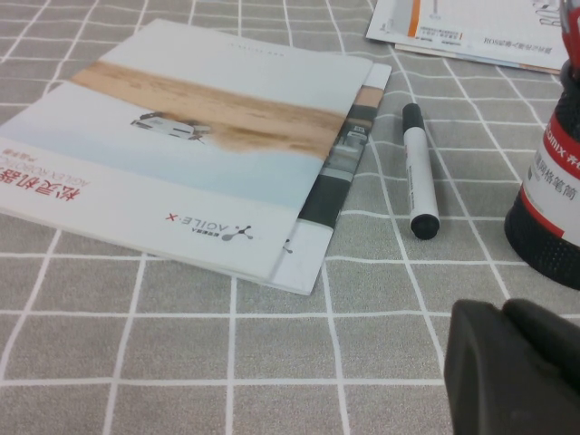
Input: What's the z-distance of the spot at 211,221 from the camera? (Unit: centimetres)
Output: 31.2 cm
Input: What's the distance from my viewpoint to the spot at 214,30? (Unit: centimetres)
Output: 52.3 cm
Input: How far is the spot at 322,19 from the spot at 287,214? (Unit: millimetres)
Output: 306 mm
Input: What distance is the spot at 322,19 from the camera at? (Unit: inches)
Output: 21.6 in
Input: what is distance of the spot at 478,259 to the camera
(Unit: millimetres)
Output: 294 mm
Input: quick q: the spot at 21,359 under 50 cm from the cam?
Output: yes
